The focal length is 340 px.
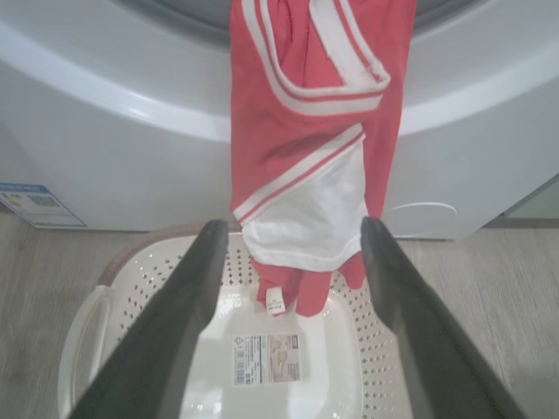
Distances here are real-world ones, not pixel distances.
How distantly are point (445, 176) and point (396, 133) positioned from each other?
0.416 feet

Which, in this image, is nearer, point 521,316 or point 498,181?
point 498,181

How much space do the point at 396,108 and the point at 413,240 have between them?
1.171ft

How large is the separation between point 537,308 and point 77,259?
70.8cm

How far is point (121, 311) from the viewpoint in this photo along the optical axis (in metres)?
0.360

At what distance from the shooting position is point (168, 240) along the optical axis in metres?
0.357

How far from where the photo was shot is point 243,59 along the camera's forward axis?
211 mm

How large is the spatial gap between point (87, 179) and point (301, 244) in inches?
9.22

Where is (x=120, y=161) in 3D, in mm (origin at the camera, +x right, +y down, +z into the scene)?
(-150, -46, 330)

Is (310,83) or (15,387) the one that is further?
(15,387)

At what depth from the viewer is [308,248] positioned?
12.49 inches

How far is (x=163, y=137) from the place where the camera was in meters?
0.296

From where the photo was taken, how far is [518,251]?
1.785 feet

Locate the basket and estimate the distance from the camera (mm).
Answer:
[126, 293], 362 mm

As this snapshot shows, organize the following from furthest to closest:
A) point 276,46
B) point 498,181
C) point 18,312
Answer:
point 18,312
point 498,181
point 276,46

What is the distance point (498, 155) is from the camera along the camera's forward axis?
30.9 centimetres

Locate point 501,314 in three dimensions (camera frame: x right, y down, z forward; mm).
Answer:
(344, 164, 490)

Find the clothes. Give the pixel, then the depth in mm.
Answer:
(305,121), 209 mm

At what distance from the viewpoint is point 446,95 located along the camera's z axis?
0.261 meters
